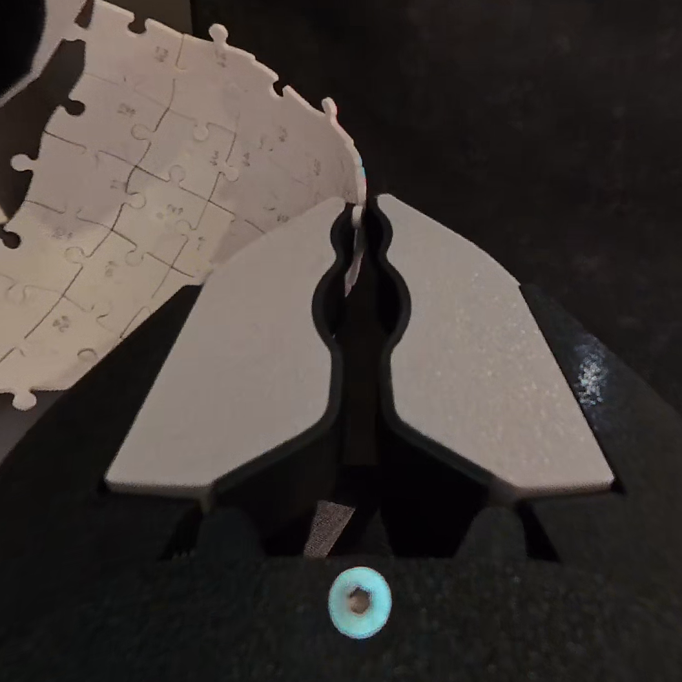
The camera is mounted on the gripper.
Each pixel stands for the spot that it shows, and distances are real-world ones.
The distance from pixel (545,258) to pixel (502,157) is 52 millimeters.
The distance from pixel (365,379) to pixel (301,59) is 168 millimeters.
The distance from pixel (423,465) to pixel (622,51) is 209 millimeters.
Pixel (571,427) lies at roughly 72 millimeters from the camera.
